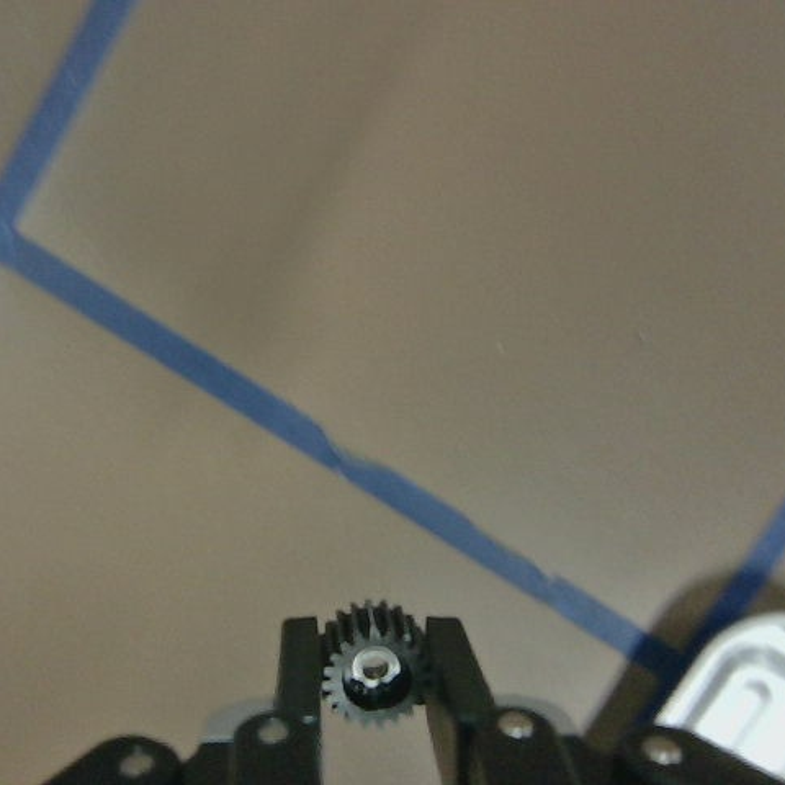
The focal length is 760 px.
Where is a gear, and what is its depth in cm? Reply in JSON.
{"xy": [375, 669], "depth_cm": 13.9}
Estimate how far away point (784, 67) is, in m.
0.203
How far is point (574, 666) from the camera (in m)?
0.230
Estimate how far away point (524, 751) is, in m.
0.104
